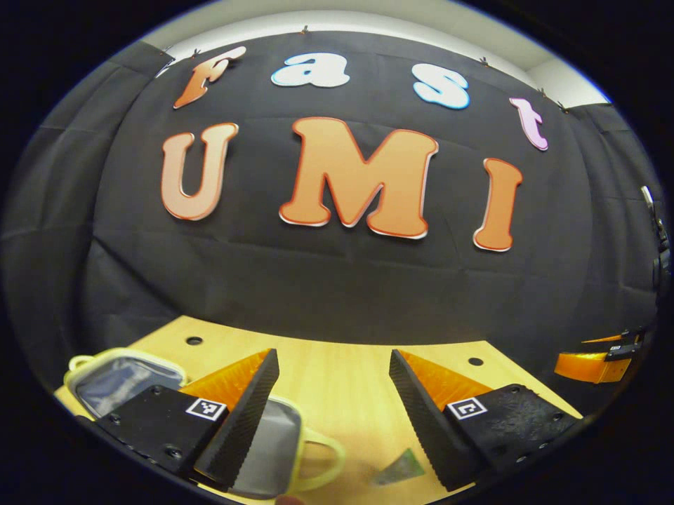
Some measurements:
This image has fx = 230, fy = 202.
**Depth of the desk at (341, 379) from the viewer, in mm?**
454 mm

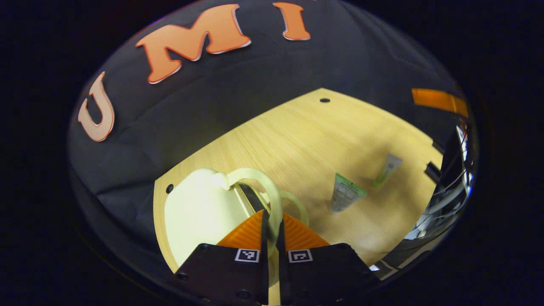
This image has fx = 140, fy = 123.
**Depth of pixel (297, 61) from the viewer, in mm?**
373 mm

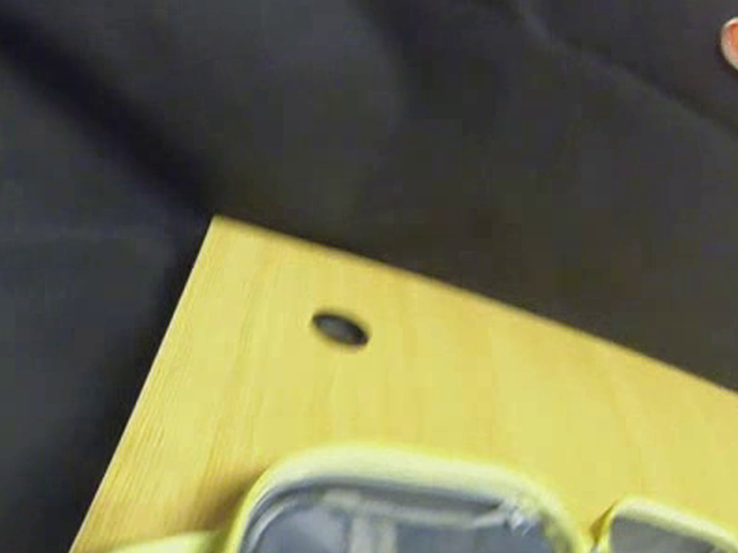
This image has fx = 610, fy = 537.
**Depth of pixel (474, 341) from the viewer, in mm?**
577 mm

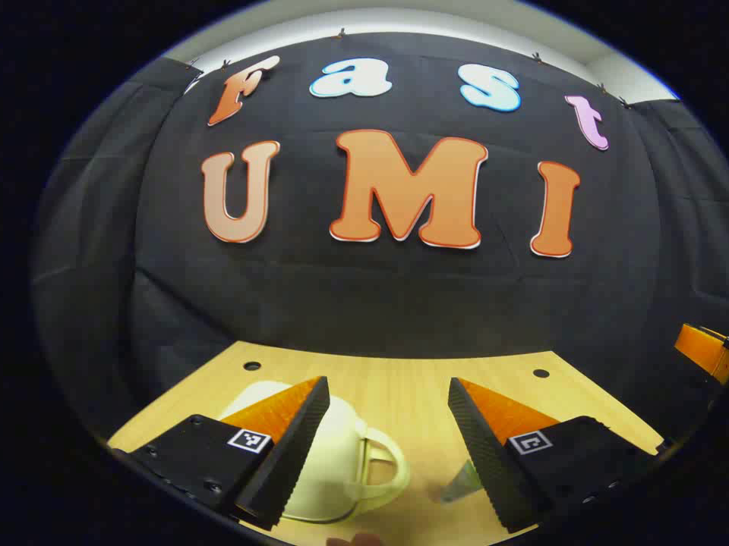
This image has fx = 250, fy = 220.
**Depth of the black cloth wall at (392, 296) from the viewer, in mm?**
689 mm

